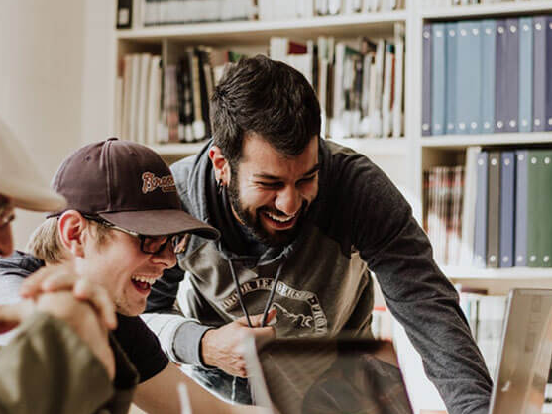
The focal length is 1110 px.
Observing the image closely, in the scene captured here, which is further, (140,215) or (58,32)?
(58,32)

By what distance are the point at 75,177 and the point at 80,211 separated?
0.06 m

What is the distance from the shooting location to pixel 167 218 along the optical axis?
1.89 metres

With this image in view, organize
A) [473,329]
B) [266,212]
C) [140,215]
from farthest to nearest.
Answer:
[473,329] → [266,212] → [140,215]

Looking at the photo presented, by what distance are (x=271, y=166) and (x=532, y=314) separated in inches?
25.6

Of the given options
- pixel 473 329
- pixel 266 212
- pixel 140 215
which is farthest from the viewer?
pixel 473 329

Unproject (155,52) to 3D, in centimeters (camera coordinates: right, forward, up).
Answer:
(-43, 393, 54)

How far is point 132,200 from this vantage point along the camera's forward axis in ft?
6.20

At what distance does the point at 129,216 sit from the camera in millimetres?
1859

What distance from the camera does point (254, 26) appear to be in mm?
3570

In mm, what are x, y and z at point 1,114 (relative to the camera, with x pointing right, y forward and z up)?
(-844, 3407, 285)

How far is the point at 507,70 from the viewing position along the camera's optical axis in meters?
3.33

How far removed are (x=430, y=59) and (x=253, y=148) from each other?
1.40 m

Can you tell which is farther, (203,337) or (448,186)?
(448,186)

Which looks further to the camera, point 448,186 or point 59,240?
point 448,186

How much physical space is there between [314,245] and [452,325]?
0.34 metres

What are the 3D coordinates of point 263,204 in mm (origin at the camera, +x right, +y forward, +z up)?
(-25, 2176, 5)

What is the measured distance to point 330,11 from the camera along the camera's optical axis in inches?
139

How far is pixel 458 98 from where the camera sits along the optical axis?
132 inches

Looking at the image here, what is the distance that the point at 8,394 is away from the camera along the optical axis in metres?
1.03

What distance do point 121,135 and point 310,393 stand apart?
261 centimetres

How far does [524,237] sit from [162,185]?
5.38 ft

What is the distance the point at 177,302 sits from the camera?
105 inches
